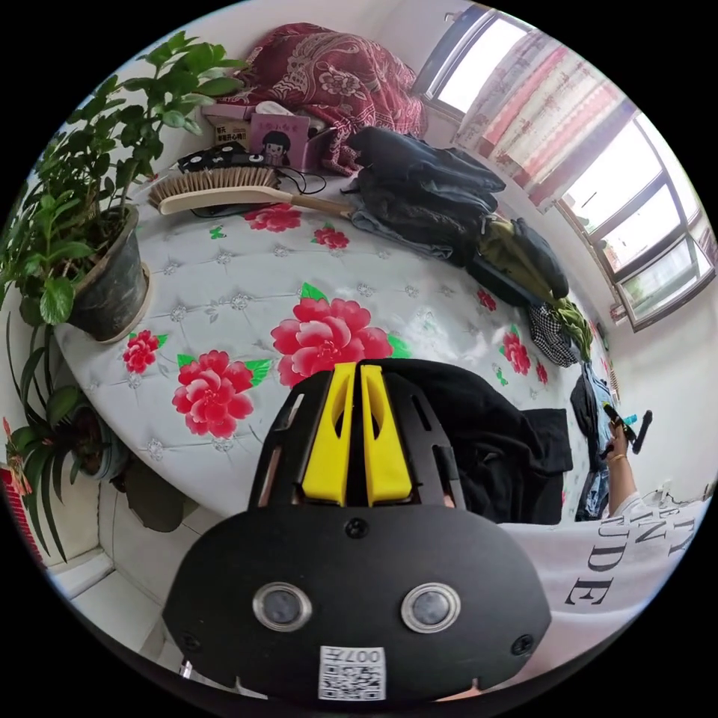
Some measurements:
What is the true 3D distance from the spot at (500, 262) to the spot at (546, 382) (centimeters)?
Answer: 47.7 centimeters or so.
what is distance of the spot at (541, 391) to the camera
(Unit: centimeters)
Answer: 57.9 centimeters or so.
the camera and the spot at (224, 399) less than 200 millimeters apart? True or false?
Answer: false
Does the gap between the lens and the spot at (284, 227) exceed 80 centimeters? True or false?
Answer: false
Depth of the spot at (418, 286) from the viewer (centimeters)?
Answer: Roughly 51.6 centimeters from the viewpoint.
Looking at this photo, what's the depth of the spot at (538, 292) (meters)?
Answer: About 0.520 meters from the camera.
